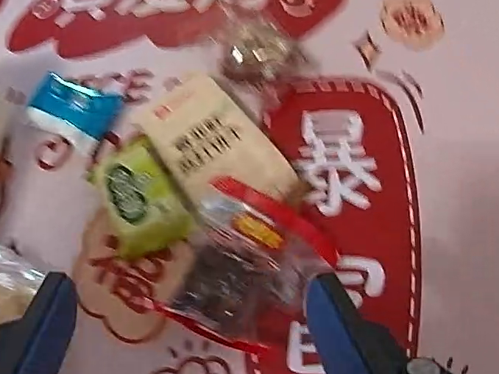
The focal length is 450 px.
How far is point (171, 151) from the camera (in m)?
0.278
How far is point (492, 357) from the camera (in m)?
0.178
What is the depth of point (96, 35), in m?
0.377
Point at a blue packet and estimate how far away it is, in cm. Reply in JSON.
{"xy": [64, 109], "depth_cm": 31.3}
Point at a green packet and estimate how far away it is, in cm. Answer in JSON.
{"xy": [150, 215], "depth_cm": 25.4}
